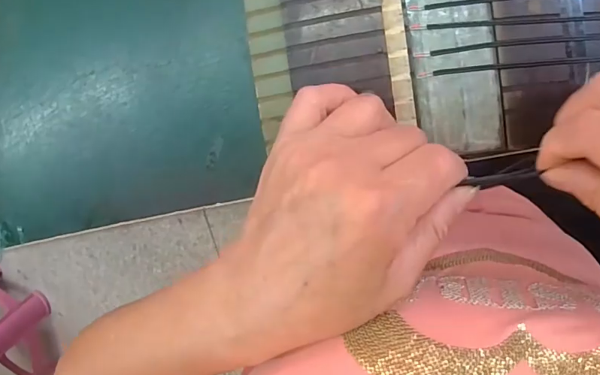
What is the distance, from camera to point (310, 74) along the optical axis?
0.787ft

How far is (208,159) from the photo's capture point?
0.279 meters

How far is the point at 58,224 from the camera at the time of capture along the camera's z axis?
0.332m

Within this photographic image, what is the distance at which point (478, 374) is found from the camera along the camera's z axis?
16.6cm

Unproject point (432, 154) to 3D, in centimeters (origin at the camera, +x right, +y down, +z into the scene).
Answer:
(5.2, -1.3, 17.9)

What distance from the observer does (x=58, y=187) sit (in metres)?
0.322

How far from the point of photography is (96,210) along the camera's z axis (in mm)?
317

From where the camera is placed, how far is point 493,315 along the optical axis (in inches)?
7.49

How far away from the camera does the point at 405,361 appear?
0.580ft

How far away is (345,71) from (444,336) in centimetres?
14.0

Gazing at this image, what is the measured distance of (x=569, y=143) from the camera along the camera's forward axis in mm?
157

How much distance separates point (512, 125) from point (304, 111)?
108mm

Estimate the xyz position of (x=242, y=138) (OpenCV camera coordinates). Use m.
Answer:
(-0.034, -0.028, 0.270)

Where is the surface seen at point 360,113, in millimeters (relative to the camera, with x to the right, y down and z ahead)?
(26, -32, 199)
